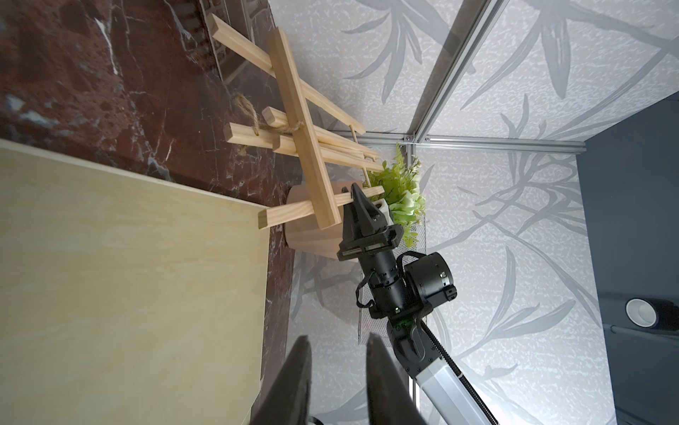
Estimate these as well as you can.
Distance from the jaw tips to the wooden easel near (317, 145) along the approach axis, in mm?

Something like 207 millimetres.

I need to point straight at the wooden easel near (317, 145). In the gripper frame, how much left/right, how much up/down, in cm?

Go 2.3 centimetres to the left and 2.9 centimetres up.

